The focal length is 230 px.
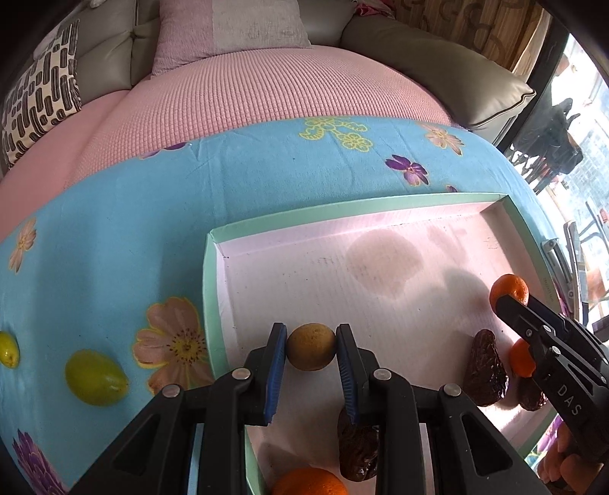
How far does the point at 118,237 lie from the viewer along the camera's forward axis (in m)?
0.147

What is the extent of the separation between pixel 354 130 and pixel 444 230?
5.90 inches

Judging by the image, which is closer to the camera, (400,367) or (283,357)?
(283,357)

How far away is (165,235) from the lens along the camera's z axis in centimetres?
15.4

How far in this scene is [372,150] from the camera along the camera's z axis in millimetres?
216

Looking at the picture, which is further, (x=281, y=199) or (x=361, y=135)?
(x=361, y=135)

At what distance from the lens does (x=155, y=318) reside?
0.426 ft

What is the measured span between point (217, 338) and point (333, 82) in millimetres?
394

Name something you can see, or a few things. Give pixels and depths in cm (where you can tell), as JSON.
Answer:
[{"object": "small tan round fruit", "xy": [311, 351], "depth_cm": 10.8}, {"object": "shallow tray", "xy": [208, 289], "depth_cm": 11.1}, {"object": "pink knitted cover", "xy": [247, 88], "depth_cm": 26.1}, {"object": "blue flowered cloth", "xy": [114, 229], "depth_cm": 15.0}, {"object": "dark date", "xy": [358, 453], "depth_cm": 8.6}, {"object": "green fruit", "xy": [95, 377]}]

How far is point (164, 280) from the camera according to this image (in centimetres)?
14.1

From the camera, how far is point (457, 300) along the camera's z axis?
15.2 cm

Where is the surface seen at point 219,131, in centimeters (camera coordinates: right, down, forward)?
(-11.3, -17.4, 24.4)

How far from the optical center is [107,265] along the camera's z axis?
0.137m

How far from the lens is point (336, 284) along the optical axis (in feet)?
0.487

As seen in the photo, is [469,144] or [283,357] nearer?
[283,357]

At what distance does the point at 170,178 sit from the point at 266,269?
0.133 meters

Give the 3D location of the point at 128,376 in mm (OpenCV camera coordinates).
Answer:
(-120, 72, 109)

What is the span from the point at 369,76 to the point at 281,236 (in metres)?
0.414
